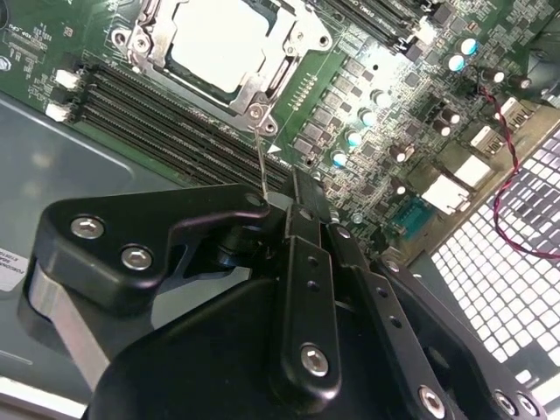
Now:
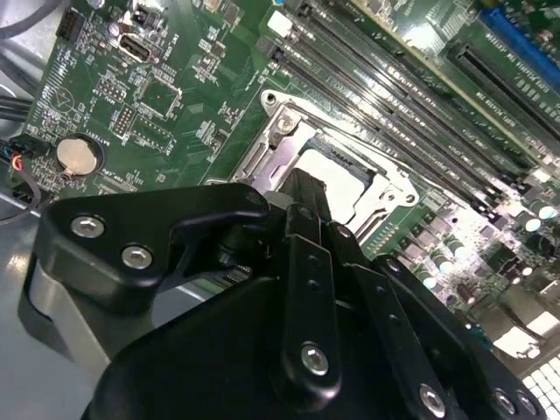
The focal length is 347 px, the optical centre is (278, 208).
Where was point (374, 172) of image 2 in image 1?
[278, 7]
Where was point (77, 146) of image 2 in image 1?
out of view
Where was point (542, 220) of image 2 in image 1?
[464, 56]
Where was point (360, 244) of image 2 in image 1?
[277, 96]
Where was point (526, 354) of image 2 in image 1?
[458, 209]
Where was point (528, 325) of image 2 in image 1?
[456, 174]
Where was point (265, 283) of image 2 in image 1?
on the gripper
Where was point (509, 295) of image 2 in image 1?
[444, 154]
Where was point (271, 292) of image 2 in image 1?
on the gripper
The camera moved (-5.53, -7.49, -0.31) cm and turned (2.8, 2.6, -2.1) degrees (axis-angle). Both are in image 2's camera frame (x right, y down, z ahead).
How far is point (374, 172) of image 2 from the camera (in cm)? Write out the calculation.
Match in image 1: (278, 7)
Lens distortion: small
Without the rotation = (278, 7) rotated by (-2.8, -2.6, 2.1) degrees = (269, 29)
Parallax in y = 29 - 172 = -143 px
Pixels from centre = 29 - 208 = -179 px
Depth = (focal length * move down - pixels from centre * move ahead) / parallax = (347 * (-7.49) - (-179) * (-0.31)) / (-143) = (-2599.03 - 55.49) / (-143) = -2654.52 / (-143) = 18.6 cm
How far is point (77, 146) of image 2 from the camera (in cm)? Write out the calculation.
Match in image 1: out of view, so can't triangulate
Estimated depth ≈ 17.5 cm
